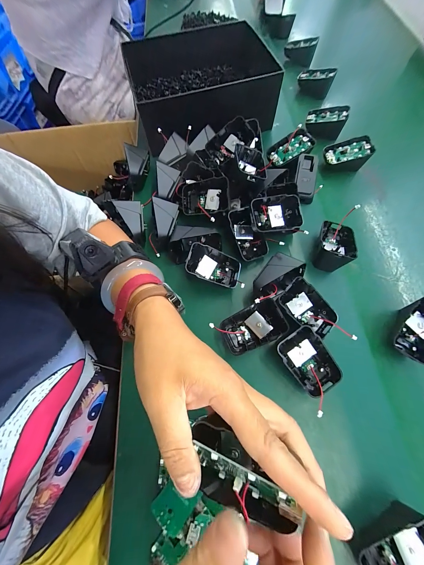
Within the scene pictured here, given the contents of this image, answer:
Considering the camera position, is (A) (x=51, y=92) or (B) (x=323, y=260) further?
(A) (x=51, y=92)

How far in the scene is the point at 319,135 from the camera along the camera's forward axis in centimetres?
40.3

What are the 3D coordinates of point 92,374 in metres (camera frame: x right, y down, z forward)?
(-0.123, 0.094, 0.223)

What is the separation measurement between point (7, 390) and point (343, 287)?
1.167ft

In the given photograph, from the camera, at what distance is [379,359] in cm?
26.0

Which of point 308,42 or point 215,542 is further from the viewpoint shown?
point 308,42

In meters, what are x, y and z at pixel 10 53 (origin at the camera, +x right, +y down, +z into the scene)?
(-0.685, -0.776, 0.737)

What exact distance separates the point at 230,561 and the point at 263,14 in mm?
1051

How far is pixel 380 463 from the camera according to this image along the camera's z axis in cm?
22.6

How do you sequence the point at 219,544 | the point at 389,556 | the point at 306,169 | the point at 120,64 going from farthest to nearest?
the point at 120,64 → the point at 306,169 → the point at 389,556 → the point at 219,544

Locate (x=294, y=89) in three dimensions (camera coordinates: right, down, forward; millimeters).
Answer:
(177, -416, 468)

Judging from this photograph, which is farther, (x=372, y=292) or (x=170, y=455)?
(x=372, y=292)

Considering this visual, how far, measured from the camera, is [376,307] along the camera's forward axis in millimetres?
287

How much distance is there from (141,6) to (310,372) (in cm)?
118.5

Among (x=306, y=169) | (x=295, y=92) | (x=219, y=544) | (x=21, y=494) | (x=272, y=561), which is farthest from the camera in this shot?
(x=295, y=92)

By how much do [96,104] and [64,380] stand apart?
79.8 cm

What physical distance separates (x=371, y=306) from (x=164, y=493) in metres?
0.317

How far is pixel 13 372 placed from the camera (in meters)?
0.146

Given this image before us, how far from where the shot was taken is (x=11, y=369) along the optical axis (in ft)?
0.474

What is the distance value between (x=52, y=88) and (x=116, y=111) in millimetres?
165

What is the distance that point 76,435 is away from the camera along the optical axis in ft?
0.726

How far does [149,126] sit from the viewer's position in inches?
13.38

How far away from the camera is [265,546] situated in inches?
5.25
